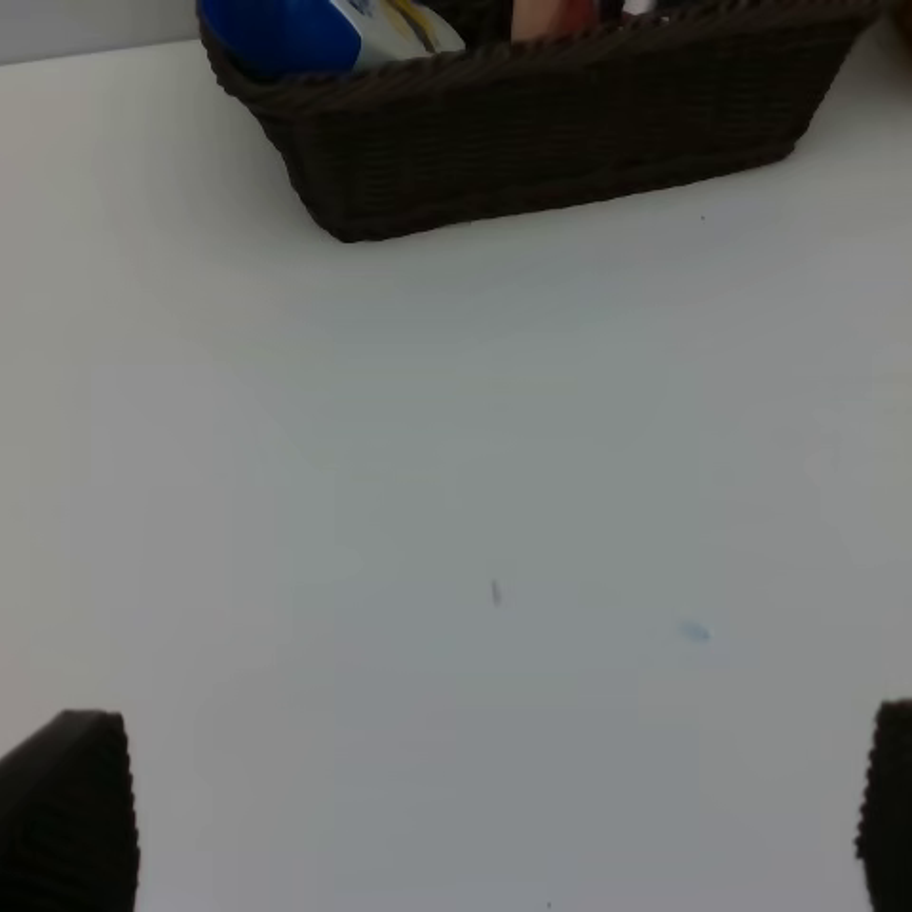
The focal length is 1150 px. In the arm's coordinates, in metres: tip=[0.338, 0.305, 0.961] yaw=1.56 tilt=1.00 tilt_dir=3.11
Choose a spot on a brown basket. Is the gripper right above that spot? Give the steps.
Brown basket: at (698, 94)
Going straight down, the gripper lands: below the image
Offset right in the image ≈ 0.106 m
Offset up in the image ≈ 0.364 m
Image right, in the arm's axes = (cos(yaw), sin(yaw)) = (cos(1.56), sin(1.56)) = (0.011, 1.000)
Image up, in the arm's axes = (-sin(yaw), cos(yaw)) = (-1.000, 0.011)
Move = offset right × image right + offset up × image up = 0.106 × (0.011, 1.000) + 0.364 × (-1.000, 0.011) = (-0.363, 0.110) m
Goal = tip + move = (0.338, 0.305) + (-0.363, 0.110) = (-0.025, 0.415) m
Distance to move = √((-0.363)² + 0.110²) = 0.379 m
Lined up (within 0.02 m)? 0.379 ≥ 0.02, so no
